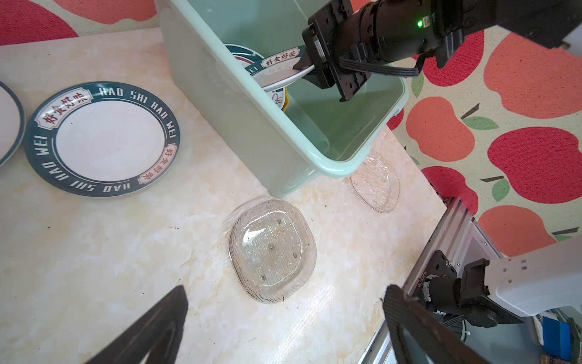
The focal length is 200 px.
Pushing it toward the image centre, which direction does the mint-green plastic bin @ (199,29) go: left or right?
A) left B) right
B
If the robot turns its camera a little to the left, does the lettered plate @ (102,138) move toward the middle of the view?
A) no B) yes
B
